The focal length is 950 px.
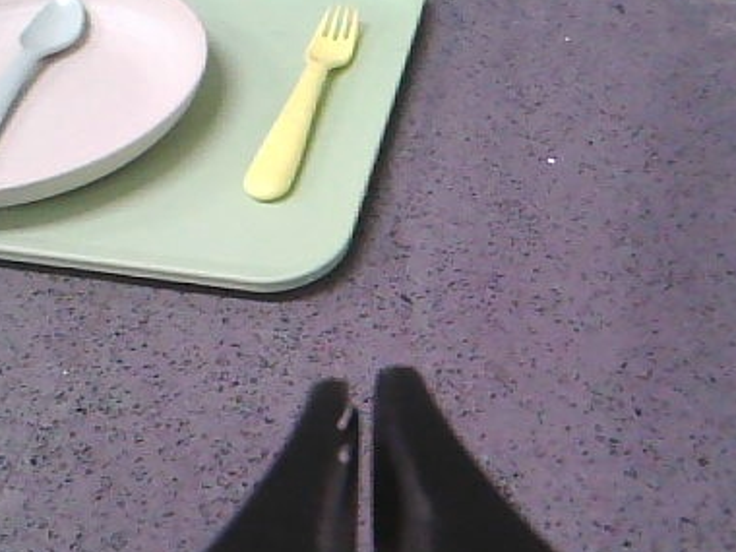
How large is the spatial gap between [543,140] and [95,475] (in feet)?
0.847

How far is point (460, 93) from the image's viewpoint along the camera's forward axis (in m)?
0.495

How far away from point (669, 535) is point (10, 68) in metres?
0.386

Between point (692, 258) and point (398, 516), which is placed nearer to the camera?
point (398, 516)

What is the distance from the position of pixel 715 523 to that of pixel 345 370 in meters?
0.138

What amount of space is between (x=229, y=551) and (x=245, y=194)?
0.369 meters

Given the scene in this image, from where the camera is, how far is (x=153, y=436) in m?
0.354

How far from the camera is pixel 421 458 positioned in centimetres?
9.2

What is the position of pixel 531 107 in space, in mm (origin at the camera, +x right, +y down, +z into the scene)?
(84, -87, 485)

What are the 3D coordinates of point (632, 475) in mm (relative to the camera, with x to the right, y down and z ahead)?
(90, 68, 337)

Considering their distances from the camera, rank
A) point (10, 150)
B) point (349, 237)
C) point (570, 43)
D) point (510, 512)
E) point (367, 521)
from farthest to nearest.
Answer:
1. point (570, 43)
2. point (10, 150)
3. point (349, 237)
4. point (367, 521)
5. point (510, 512)

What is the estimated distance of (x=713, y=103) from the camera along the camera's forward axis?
1.581 feet

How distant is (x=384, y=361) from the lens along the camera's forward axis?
37.4 cm

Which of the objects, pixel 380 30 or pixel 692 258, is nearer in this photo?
pixel 692 258

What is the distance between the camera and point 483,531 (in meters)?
0.080

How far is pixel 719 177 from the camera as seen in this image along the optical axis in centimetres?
44.2

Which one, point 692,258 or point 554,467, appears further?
point 692,258

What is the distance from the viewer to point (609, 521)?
1.066 ft

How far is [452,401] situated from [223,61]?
255 millimetres

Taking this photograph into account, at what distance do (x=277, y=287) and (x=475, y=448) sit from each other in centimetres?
10.2

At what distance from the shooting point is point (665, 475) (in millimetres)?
336

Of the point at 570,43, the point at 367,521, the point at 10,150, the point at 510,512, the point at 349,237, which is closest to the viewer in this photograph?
the point at 510,512

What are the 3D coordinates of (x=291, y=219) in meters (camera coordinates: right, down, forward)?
(-0.034, -0.025, 0.427)
